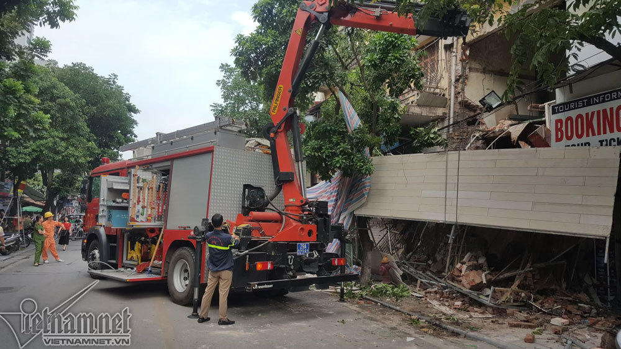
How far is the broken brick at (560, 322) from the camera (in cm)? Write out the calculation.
Edges: (550, 320), (569, 323)
True span ≈ 31.2 cm
Apparent span = sqrt((569 - 550)^2 + (323 - 320)^2) = 19 px
Focal length ≈ 430 px
Depth = focal length * true span / apparent span = 430 * 31.2 / 19 = 706.1 cm
